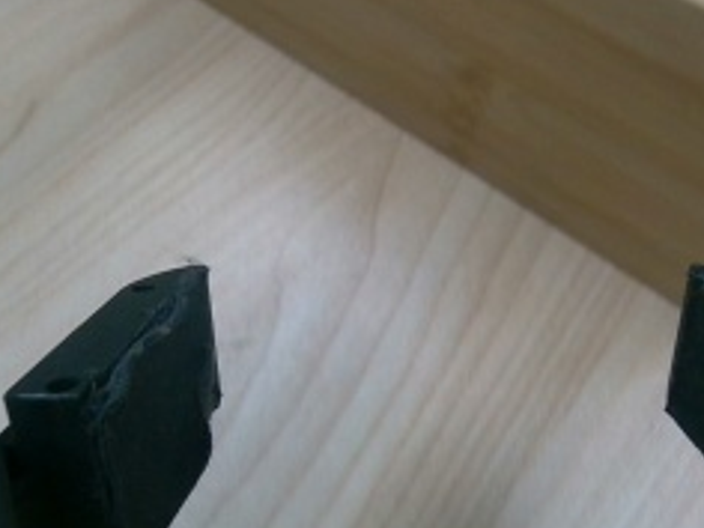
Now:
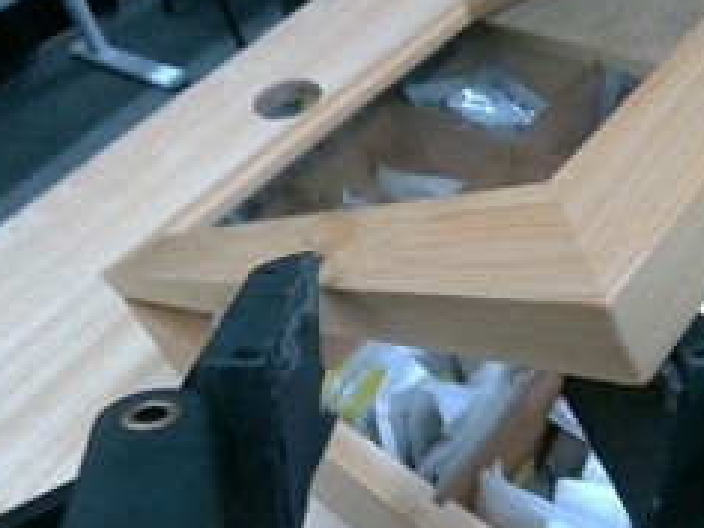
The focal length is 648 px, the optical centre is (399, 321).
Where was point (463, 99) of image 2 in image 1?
out of view
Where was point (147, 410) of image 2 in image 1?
on the gripper
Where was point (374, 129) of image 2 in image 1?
out of view
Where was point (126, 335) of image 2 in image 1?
out of view
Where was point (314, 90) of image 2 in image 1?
out of view
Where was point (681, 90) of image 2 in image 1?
out of view
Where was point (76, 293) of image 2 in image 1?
out of view
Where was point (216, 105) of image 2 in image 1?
out of view
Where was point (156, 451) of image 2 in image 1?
on the gripper
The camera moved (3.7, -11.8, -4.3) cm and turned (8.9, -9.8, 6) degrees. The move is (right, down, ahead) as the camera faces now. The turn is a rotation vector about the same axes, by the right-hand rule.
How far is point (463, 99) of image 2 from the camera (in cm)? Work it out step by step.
Match in image 1: out of view, so can't triangulate
Depth ≈ 31.7 cm
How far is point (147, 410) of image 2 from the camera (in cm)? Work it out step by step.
Match in image 1: it moves with the camera, so can't triangulate
Depth ≈ 7.5 cm
